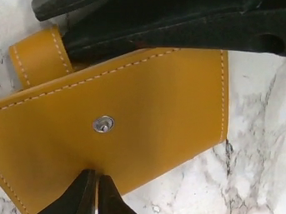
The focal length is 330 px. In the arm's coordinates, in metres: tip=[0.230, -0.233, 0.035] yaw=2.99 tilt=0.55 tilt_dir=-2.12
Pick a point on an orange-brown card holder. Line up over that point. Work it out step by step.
Orange-brown card holder: at (115, 131)
Going straight down, the gripper lands at: (86, 164)
Gap right in the image ≈ 0.008 m
Gap up in the image ≈ 0.027 m
Image right, in the arm's axes = (cos(yaw), sin(yaw)) = (cos(2.99), sin(2.99)) = (-0.989, 0.151)
Image up, in the arm's axes = (-sin(yaw), cos(yaw)) = (-0.151, -0.989)
Move = gap right · image right + gap up · image up = 0.008 · (-0.989, 0.151) + 0.027 · (-0.151, -0.989) = (-0.012, -0.025) m
Target = tip + move = (0.230, -0.233) + (-0.012, -0.025) = (0.218, -0.258) m
Length of the move = √((-0.012)² + (-0.025)²) = 0.028 m
Already lined up (within 0.02 m)? 0.028 ≥ 0.02, so no
